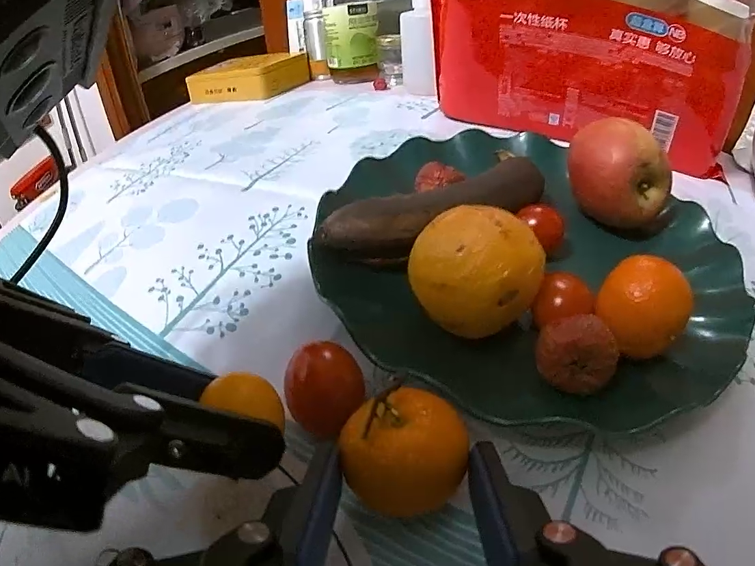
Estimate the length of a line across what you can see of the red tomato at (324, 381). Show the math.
True span ≈ 3.2 cm
Edges: (295, 420), (348, 352)
Apparent span = √((348 - 295)² + (420 - 352)²) = 86 px
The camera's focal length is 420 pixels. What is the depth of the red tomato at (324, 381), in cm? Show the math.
Depth = focal length × true span / apparent span = 420 × 3.2 / 86 = 15.6 cm
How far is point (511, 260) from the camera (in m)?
0.149
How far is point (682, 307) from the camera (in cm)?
14.2
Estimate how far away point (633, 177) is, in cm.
19.6
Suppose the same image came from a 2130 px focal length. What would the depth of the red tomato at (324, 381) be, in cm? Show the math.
Depth = focal length × true span / apparent span = 2130 × 3.2 / 86 = 79.3 cm
